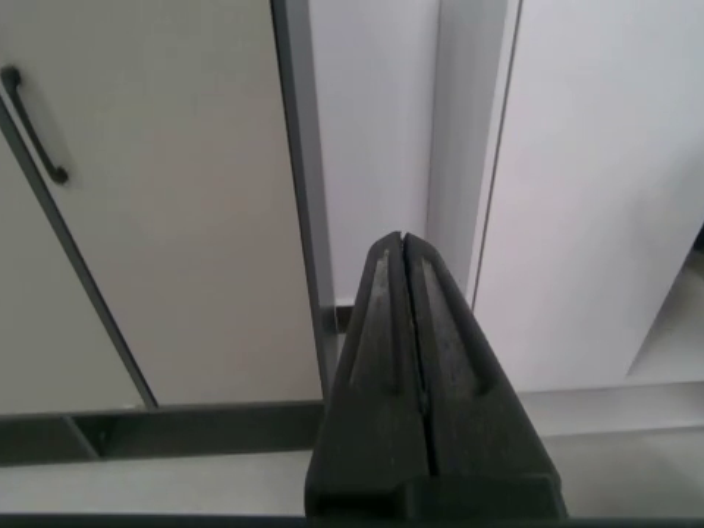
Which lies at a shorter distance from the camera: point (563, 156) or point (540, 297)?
point (563, 156)
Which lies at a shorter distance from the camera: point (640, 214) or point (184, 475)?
point (640, 214)
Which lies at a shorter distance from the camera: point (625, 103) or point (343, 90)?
point (625, 103)
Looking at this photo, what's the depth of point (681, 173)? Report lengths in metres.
0.416
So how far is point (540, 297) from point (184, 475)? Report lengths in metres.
0.526
